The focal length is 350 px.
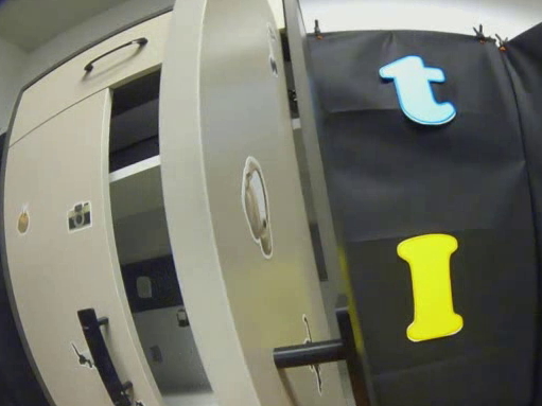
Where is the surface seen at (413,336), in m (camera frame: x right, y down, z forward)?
(0.344, 0.370, 0.717)

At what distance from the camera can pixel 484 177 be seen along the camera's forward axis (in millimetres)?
788

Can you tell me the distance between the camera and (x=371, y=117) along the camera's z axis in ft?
2.74

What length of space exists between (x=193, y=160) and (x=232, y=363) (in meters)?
0.07

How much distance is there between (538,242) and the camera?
2.408 feet

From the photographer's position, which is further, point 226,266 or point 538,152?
point 538,152

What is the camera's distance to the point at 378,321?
2.394 feet

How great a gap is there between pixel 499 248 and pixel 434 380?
0.45 meters

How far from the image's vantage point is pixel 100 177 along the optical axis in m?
0.42

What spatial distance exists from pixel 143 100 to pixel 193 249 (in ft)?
1.81

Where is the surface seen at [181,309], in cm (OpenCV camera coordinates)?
(-19.8, 23.9, 67.2)

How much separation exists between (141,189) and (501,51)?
3.876 feet

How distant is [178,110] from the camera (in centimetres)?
10.5

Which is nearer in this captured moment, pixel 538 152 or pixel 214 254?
pixel 214 254

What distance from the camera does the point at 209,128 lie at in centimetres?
11.0

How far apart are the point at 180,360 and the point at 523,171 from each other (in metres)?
1.07

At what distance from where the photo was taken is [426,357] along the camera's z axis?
0.70 meters

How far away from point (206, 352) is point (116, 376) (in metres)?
0.34

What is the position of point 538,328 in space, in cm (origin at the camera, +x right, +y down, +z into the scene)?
(77.3, 38.6, 69.5)

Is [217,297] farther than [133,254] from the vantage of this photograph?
No

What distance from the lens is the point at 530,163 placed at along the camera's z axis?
2.567 feet
